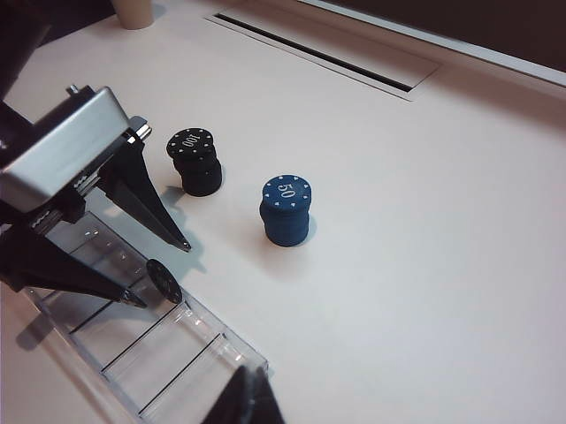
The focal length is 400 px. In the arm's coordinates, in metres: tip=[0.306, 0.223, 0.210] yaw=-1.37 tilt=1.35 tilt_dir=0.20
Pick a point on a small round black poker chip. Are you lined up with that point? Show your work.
Small round black poker chip: pixel (164, 281)
Where the gripper would land if it went straight down: below the image
Offset right in the image ≈ -0.085 m
Offset up in the image ≈ 0.130 m
Image right, in the arm's axes = (cos(yaw), sin(yaw)) = (cos(-1.37), sin(-1.37)) = (0.199, -0.980)
Image up, in the arm's axes = (-sin(yaw), cos(yaw)) = (0.980, 0.199)
Move = offset right * image right + offset up * image up = -0.085 * (0.199, -0.980) + 0.130 * (0.980, 0.199) = (0.110, 0.109) m
Target = tip + move = (0.306, 0.223) + (0.110, 0.109) = (0.416, 0.332) m
Length of the move = sqrt(0.110^2 + 0.109^2) = 0.155 m
Lined up (within 0.02 m)? 0.155 >= 0.02, so no
